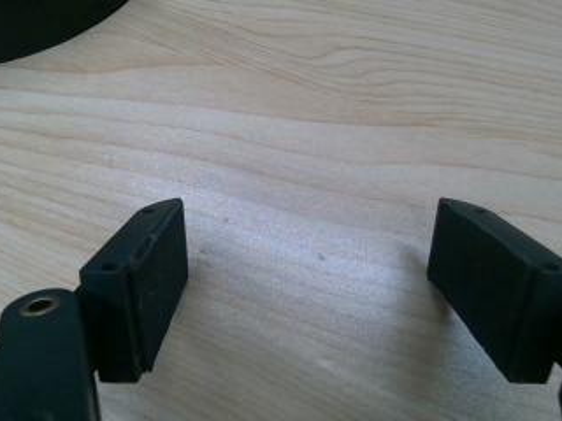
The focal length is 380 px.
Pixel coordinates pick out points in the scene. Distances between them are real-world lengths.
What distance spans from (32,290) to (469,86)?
0.16 metres

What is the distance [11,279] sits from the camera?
0.343ft

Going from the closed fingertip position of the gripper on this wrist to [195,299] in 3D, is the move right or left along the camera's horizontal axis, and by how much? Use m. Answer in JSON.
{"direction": "left", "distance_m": 0.031}

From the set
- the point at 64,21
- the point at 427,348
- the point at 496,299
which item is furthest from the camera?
the point at 64,21

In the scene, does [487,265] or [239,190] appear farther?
[239,190]

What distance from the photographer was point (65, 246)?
10.9cm

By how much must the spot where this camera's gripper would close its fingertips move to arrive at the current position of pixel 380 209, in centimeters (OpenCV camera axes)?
(2.3, -0.7, 0.4)

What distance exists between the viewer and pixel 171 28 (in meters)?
0.15

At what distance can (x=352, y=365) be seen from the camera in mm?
96

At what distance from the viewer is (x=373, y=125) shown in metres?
0.13

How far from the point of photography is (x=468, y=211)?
8.4 cm

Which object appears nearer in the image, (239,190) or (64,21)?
(239,190)

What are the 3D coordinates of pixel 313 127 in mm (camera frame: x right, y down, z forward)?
(11, -28, 130)

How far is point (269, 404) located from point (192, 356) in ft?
0.07

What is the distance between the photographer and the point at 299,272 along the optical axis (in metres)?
0.11

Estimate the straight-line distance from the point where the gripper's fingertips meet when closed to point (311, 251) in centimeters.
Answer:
0.6

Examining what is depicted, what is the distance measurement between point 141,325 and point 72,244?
5.8 cm

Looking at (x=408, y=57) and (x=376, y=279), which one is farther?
(x=408, y=57)

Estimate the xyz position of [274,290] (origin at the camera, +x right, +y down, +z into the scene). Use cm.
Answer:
(-0.2, 2.2, 10.5)

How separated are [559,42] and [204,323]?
0.17 meters

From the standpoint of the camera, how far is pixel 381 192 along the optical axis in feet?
0.39

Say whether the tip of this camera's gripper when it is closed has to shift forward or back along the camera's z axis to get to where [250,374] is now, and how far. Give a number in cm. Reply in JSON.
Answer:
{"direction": "back", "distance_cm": 1.8}

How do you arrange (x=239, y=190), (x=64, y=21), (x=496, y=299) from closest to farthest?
(x=496, y=299)
(x=239, y=190)
(x=64, y=21)

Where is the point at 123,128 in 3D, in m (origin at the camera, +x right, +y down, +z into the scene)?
(-0.053, -0.028, 0.129)

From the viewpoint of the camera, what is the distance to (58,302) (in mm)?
59

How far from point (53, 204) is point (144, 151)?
0.03 metres
